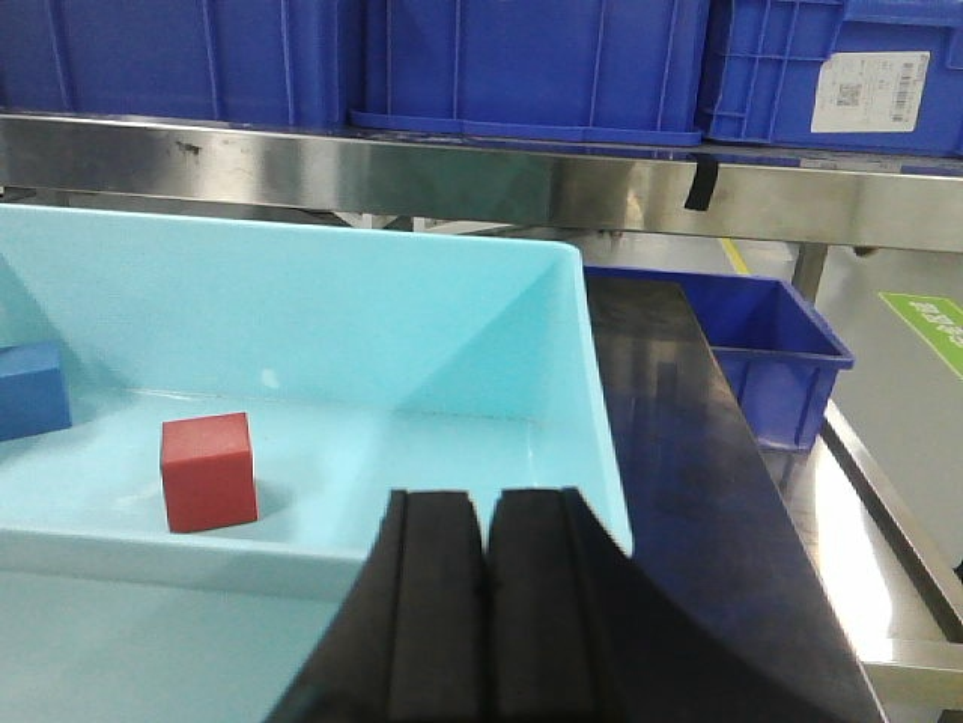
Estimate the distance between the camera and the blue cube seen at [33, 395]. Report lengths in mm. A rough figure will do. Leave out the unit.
360
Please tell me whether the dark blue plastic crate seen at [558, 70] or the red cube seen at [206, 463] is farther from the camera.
dark blue plastic crate
